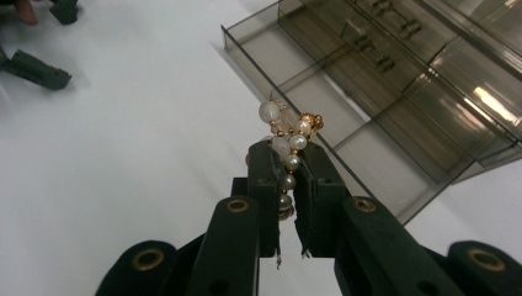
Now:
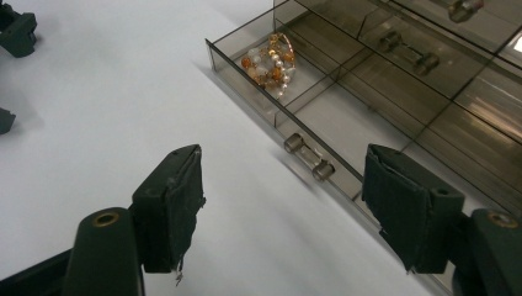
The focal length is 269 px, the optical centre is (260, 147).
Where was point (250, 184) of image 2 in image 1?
[248, 142]
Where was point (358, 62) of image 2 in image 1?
[343, 53]
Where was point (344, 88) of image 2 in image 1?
[328, 74]
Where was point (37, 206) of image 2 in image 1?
[91, 145]
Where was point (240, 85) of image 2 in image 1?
[246, 65]
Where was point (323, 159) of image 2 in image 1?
hidden
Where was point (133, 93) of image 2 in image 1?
[160, 63]
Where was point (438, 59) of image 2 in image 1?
[393, 62]
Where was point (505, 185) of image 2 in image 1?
[433, 159]
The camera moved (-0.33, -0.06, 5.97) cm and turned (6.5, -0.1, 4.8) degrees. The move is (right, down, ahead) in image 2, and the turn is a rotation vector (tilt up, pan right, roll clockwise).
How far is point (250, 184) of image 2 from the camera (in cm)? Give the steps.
In image 1: (248, 142)
Lens distortion: small
Without the rotation = (248, 142) rotated by (-6.5, 0.1, -4.8) degrees = (249, 174)
Parallax in y = 174 - 184 = -10 px
Pixels from centre = 174 - 147 = 27 px
Depth = (focal length · move down - pixels from centre · move ahead) / parallax = (269 · (-0.06) - 27 · 5.97) / (-10) = (-16.14 - 161.19) / (-10) = -177.33 / (-10) = 17.7 cm
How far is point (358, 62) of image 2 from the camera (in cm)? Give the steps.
In image 1: (343, 53)
Lens distortion: small
Without the rotation = (343, 53) rotated by (-6.5, 0.1, -4.8) degrees = (334, 80)
Parallax in x = 334 - 358 = -24 px
Pixels from centre = 334 - 260 = 74 px
Depth = (focal length · move right - pixels from centre · move ahead) / parallax = (269 · (-0.33) - 74 · 5.97) / (-24) = (-88.77 - 441.78) / (-24) = -530.55 / (-24) = 22.1 cm
